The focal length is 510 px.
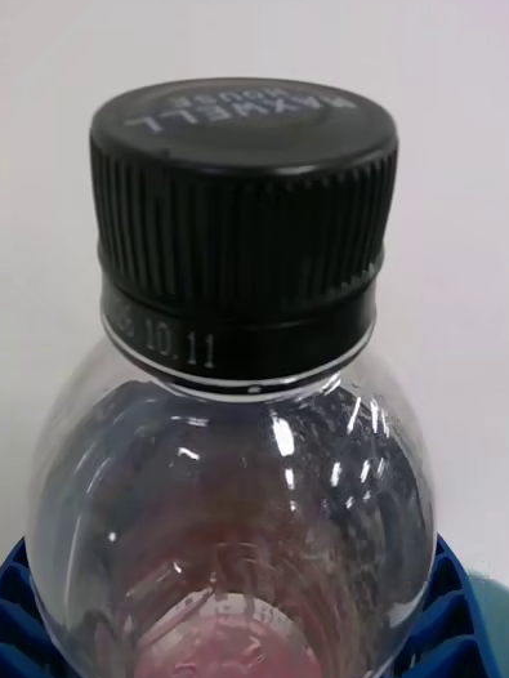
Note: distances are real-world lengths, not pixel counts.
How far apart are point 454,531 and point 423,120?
307 mm

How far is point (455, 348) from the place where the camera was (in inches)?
12.90

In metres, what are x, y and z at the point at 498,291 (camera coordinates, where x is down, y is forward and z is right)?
(-0.030, 0.330, 0.156)

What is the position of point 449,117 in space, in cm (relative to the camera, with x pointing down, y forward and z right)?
(-11.3, 26.1, 10.0)

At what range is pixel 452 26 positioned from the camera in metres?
0.246

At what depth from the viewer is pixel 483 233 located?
11.96 inches

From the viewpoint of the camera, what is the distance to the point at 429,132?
0.260 m

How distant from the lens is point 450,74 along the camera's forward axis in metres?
0.253

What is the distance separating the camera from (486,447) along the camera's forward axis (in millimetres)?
389

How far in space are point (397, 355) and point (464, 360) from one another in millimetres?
59

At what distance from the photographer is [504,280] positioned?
330mm

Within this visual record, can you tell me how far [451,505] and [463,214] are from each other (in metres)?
0.225

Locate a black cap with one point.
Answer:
[244,218]

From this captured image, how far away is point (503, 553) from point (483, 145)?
317 millimetres

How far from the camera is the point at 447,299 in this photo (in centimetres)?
30.7
